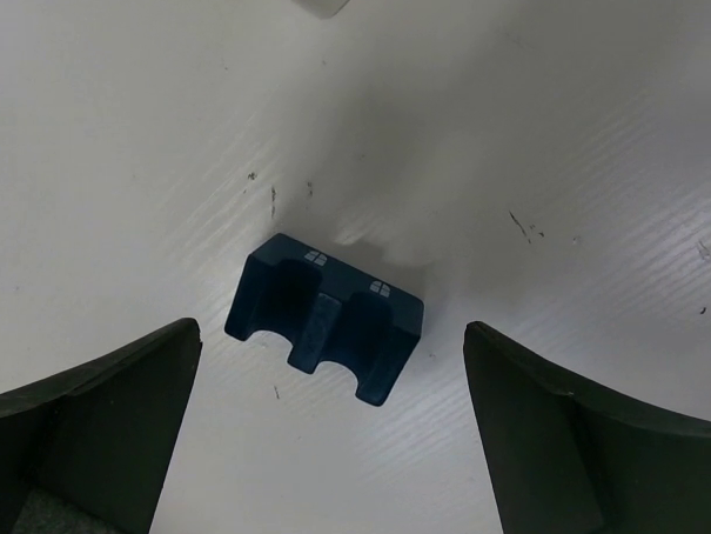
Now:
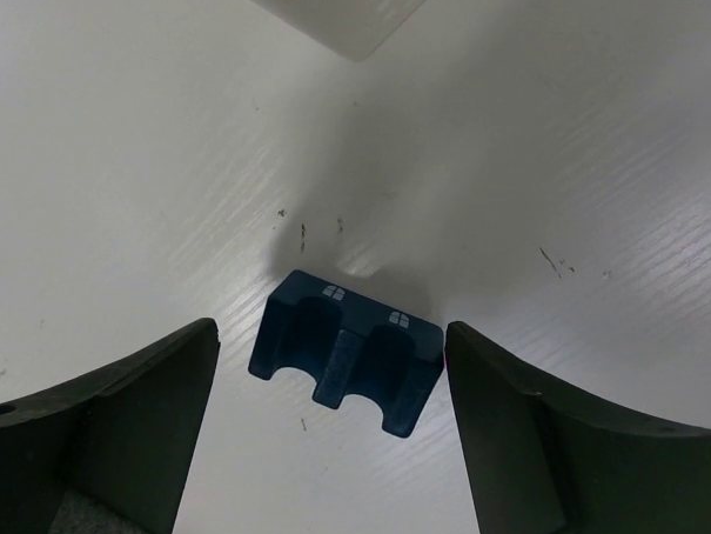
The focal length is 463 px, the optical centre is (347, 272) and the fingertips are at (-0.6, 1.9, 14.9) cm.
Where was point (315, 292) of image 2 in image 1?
[296, 255]
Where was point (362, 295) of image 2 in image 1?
[344, 263]
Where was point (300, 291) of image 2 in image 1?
[281, 253]
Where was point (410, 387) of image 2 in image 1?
[386, 356]
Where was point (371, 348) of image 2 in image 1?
[348, 315]
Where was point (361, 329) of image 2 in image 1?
[339, 295]
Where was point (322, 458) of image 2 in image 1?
[296, 424]
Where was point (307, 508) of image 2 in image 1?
[281, 475]
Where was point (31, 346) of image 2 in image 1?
[7, 313]
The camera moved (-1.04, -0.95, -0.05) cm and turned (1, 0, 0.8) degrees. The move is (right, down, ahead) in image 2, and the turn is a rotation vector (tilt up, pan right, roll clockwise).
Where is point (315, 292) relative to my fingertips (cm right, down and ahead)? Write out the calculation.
Same point in image 1: (296, 255)
Lens distortion: small
Without the rotation = (296, 255) rotated by (-1, 0, -0.8) degrees = (296, 264)
Shift in y = 264 - 292 = -28 px
Pixels from centre = 264 - 272 = -8 px
Depth = (focal length * move down - pixels from centre * move ahead) / shift = (463 * (-0.95) - (-8) * (-0.05)) / (-28) = (-439.85 - 0.4) / (-28) = -440.25 / (-28) = 15.7 cm
Right of the camera = (x - centre x) * depth / focal length = (315 - 347) * 15.7 / 463 = -1.1 cm
Down from the camera = (y - centre y) * depth / focal length = (292 - 272) * 15.7 / 463 = 0.7 cm
Offset = (right, down, depth) - fingertips = (-1.1, 0.7, 15.7) - (-0.6, 1.9, 14.9) = (-0.5, -1.2, 0.8) cm
Between the fingers? maybe
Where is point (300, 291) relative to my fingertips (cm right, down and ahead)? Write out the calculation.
Same point in image 1: (281, 253)
Lens distortion: small
Without the rotation = (281, 253) rotated by (-1, 0, -0.8) degrees = (281, 262)
Shift in y = 262 - 291 = -29 px
Pixels from centre = 262 - 272 = -10 px
Depth = (focal length * move down - pixels from centre * move ahead) / shift = (463 * (-0.95) - (-10) * (-0.05)) / (-29) = (-439.85 - 0.5) / (-29) = -440.35 / (-29) = 15.2 cm
Right of the camera = (x - centre x) * depth / focal length = (300 - 347) * 15.2 / 463 = -1.5 cm
Down from the camera = (y - centre y) * depth / focal length = (291 - 272) * 15.2 / 463 = 0.6 cm
Offset = (right, down, depth) - fingertips = (-1.5, 0.6, 15.2) - (-0.6, 1.9, 14.9) = (-0.9, -1.3, 0.3) cm
Between the fingers? maybe
